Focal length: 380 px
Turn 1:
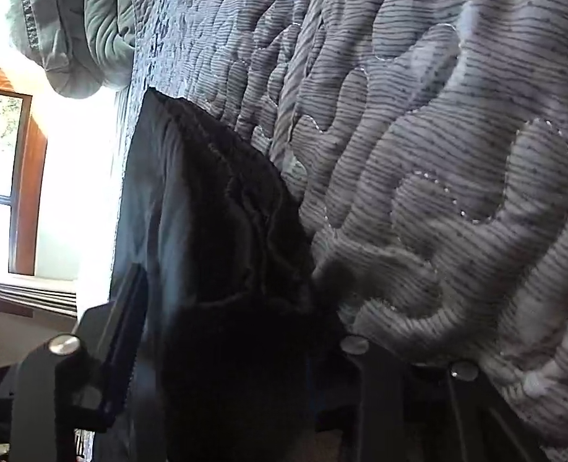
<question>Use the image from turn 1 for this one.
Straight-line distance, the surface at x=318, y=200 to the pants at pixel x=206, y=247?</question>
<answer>4.0 cm</answer>
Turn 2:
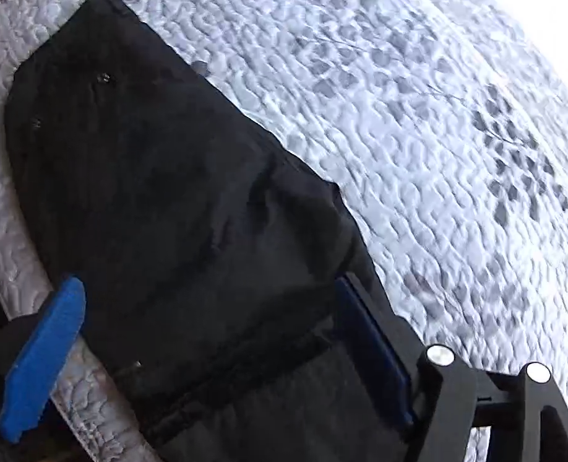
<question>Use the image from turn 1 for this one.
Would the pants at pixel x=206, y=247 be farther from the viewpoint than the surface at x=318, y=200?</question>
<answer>No</answer>
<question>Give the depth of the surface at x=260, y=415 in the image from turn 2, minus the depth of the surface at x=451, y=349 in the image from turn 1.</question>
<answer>22.4 cm</answer>
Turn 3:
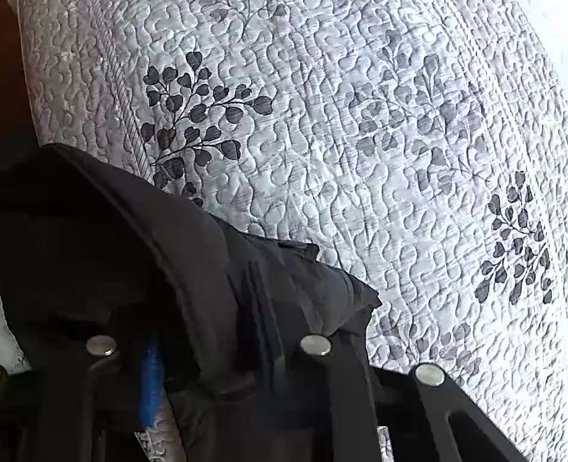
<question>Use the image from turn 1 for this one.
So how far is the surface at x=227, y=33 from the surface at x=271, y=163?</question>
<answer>9.9 cm</answer>
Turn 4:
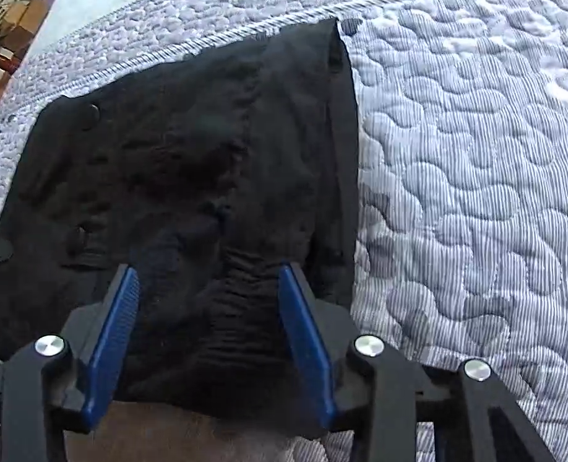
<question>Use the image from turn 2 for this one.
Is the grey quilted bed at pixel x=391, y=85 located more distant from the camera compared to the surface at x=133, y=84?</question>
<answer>Yes</answer>
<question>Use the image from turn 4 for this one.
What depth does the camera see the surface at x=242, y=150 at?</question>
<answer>16.1 cm</answer>
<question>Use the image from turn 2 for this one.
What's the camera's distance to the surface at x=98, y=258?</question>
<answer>28.9 cm</answer>
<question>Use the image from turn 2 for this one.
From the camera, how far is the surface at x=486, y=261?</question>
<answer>35.9 cm</answer>
